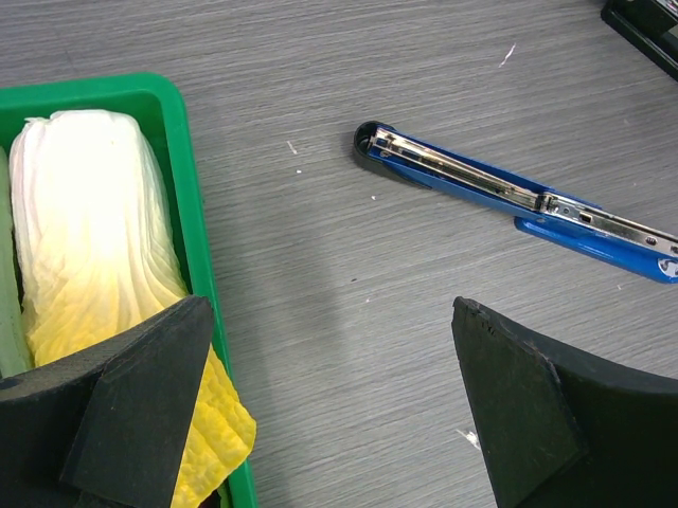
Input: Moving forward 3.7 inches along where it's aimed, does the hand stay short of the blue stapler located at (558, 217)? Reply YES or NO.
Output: YES
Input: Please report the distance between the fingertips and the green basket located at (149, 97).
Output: 6.3 inches
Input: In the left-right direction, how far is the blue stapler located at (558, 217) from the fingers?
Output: 6.2 inches right
